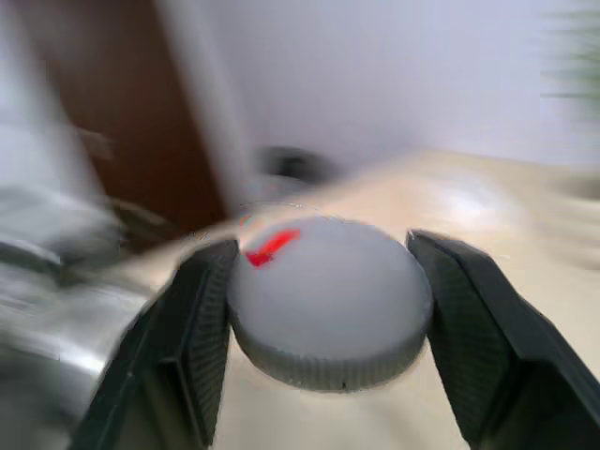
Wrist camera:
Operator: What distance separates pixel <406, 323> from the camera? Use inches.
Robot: 3.0 in
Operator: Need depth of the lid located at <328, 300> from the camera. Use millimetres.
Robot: 82 mm
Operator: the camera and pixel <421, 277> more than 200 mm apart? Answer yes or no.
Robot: No
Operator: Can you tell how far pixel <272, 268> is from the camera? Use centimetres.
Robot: 9.1 cm
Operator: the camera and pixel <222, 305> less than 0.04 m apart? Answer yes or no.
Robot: No
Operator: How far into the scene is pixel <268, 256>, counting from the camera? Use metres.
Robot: 0.095 m
